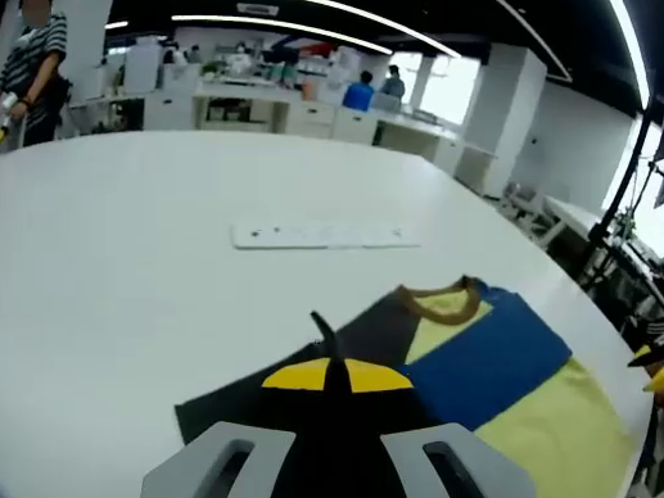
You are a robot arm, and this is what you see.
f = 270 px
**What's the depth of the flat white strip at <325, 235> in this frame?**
approx. 0.39 metres

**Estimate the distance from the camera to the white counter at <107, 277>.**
approx. 0.23 metres

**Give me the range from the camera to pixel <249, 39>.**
approx. 4.49 metres

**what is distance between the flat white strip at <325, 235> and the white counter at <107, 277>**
approx. 0.30 metres

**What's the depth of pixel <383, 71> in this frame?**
approx. 5.46 metres

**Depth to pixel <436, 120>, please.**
approx. 3.98 metres

